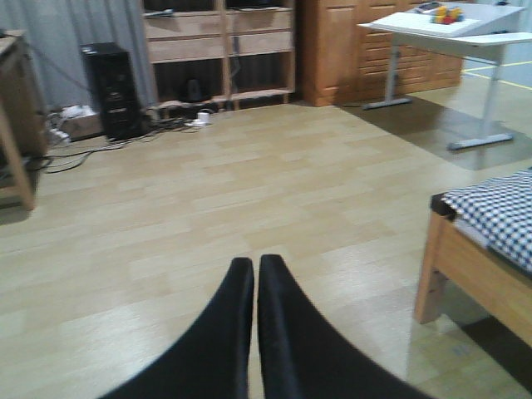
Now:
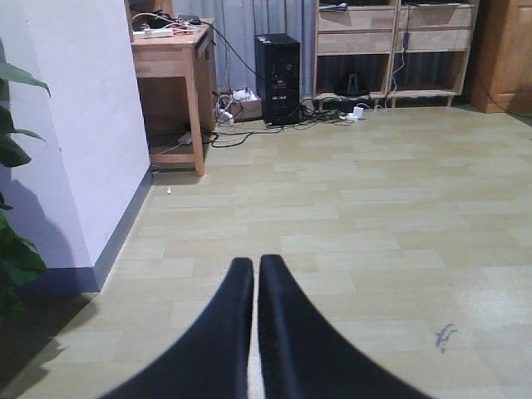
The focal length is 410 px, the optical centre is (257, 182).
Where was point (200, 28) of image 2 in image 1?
[3, 42]
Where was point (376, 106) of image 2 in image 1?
[221, 110]
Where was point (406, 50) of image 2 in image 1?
[238, 53]
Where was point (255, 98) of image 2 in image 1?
[91, 113]
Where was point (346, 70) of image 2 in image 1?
[185, 76]
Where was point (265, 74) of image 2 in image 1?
[96, 87]
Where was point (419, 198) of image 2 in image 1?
[265, 195]
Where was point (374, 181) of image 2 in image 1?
[223, 186]
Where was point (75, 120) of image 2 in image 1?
out of view
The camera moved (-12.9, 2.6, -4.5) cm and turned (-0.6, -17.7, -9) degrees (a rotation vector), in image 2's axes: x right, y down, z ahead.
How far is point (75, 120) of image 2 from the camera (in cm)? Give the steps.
In image 1: out of view, so can't triangulate
Estimated depth ≈ 132.5 cm
